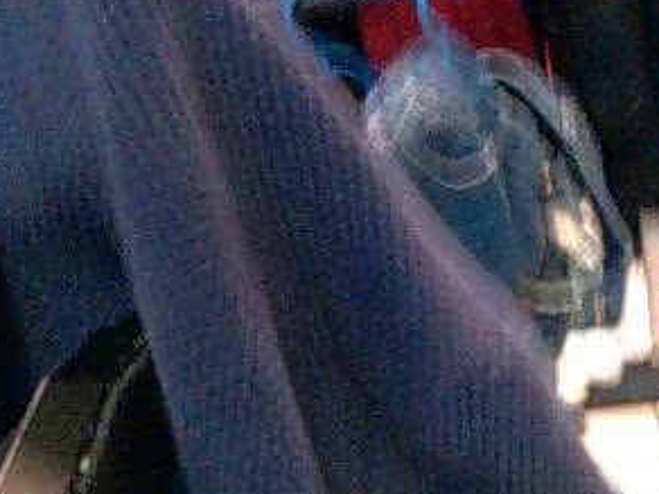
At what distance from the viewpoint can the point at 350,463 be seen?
0.102m

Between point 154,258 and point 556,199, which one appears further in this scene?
point 556,199

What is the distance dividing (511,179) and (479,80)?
0.080 metres

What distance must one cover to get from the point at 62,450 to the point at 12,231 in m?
0.029

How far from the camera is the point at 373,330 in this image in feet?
0.323

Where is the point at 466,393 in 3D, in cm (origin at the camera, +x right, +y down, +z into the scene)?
(1.5, 1.6, 9.7)

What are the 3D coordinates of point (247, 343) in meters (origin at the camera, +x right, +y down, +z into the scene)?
(-0.008, 0.009, 0.087)

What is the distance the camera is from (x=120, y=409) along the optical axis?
3.61 inches

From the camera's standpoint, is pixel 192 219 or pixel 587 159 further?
pixel 587 159

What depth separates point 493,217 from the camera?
62.9 cm

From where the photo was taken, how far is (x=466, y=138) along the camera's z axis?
63.1cm

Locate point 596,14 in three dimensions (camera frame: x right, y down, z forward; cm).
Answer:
(23.5, -20.5, 77.8)

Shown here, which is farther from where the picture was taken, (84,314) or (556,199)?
(556,199)

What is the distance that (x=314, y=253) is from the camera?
9.7 cm

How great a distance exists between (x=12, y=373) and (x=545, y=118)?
26.71 inches

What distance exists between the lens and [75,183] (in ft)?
0.316

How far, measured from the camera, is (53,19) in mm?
88

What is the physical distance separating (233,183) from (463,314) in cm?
2.8

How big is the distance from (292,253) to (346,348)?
0.040 ft

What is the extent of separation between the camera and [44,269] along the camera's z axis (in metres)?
0.103
